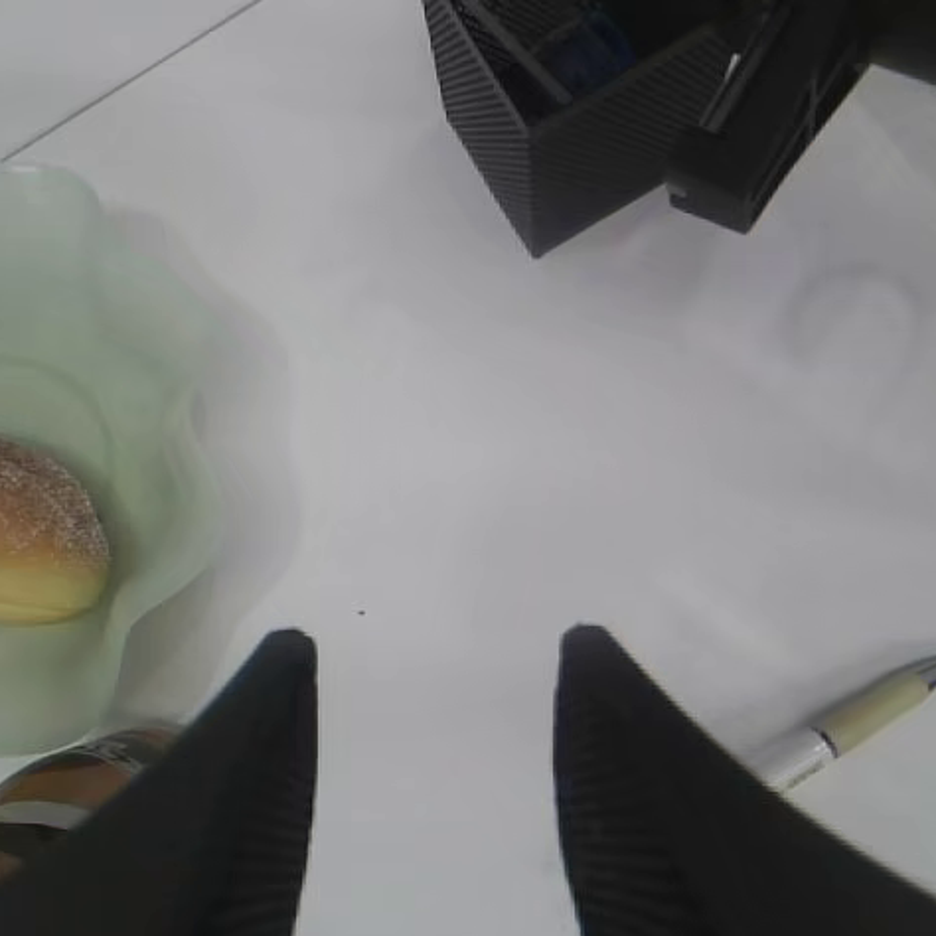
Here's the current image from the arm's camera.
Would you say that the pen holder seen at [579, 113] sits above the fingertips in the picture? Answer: yes
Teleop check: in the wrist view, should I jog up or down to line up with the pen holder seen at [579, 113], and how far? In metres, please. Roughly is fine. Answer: up by 0.06 m
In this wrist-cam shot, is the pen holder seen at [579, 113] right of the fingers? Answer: yes
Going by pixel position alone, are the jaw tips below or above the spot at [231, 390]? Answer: below
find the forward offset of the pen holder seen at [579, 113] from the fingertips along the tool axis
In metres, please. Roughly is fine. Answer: 0.18 m
